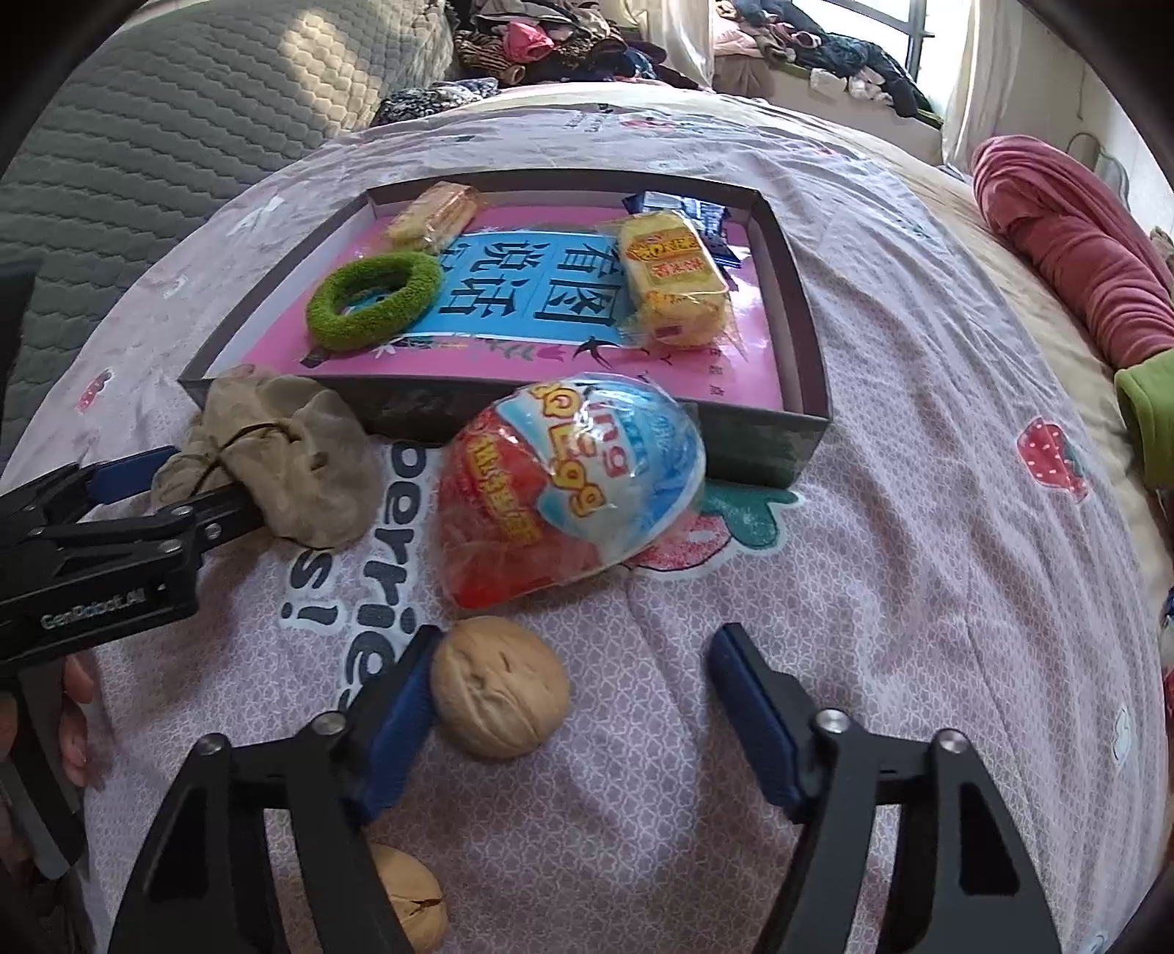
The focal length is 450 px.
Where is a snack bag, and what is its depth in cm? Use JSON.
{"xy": [569, 475], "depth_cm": 9.8}
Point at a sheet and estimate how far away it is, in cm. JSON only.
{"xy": [927, 581], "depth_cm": 12.0}
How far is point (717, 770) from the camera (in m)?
0.096
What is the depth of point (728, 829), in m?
0.087
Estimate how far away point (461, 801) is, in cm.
9.4
